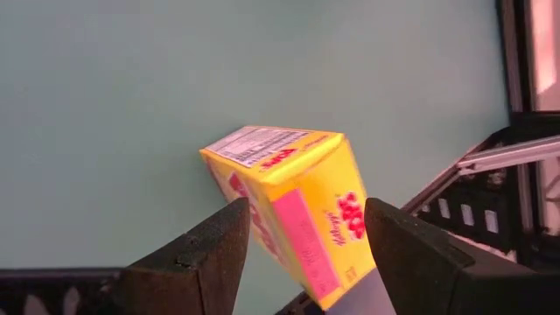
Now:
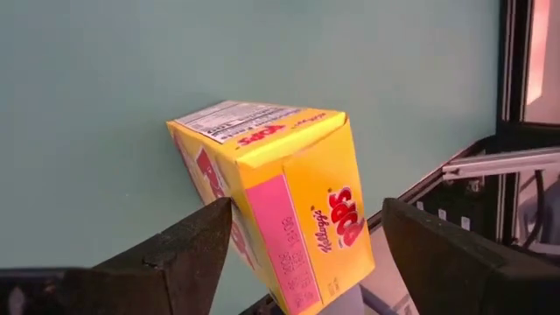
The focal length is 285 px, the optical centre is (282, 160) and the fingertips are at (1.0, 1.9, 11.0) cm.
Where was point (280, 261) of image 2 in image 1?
[303, 255]
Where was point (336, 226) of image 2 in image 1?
[346, 223]
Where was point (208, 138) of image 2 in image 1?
[237, 164]
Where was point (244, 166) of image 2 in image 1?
[268, 185]
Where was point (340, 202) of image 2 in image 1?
[347, 204]
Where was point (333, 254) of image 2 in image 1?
[347, 246]
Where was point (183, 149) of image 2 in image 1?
[215, 171]
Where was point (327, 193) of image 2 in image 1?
[335, 198]
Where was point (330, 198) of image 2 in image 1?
[338, 202]
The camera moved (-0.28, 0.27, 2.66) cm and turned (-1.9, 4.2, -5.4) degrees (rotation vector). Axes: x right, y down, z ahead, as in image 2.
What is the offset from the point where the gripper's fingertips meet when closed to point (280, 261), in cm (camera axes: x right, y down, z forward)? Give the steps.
Same point in image 1: (303, 255)
Lens distortion: small
With the camera's turn undone = (303, 255) rotated by (1.9, -4.2, 5.4) degrees = (274, 245)
Disparity in y = 245 - 261 = -16 px
Pixels from centre = 245 - 160 = 85 px
Depth = (focal length · move down - pixels from centre · move ahead) / disparity = (285 · 0.27 - 85 · 2.66) / (-16) = (76.95 - 226.1) / (-16) = -149.15 / (-16) = 9.3 cm
Right of the camera = (x - centre x) · depth / focal length = (280 - 282) · 9.3 / 285 = -0.1 cm
Down from the camera = (y - centre y) · depth / focal length = (261 - 160) · 9.3 / 285 = 3.3 cm
From the fingertips = (right, down, depth) - fingertips = (-0.1, 3.3, 9.3) - (1.0, 1.9, 11.0) = (-1.1, 1.4, -1.7) cm
Would closing now pinch that exact spot? yes
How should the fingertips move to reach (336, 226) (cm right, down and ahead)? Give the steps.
Same point in image 1: (346, 223)
Lens distortion: small, but there's too little parallax to triangulate reliably
Depth ≈ 9.9 cm
Right of the camera = (x - centre x) · depth / focal length = (336 - 282) · 9.9 / 285 = 1.9 cm
Down from the camera = (y - centre y) · depth / focal length = (226 - 160) · 9.9 / 285 = 2.3 cm
From the fingertips = (right, down, depth) - fingertips = (1.9, 2.3, 9.9) - (1.0, 1.9, 11.0) = (0.9, 0.4, -1.1) cm
Would closing now pinch that exact spot? yes
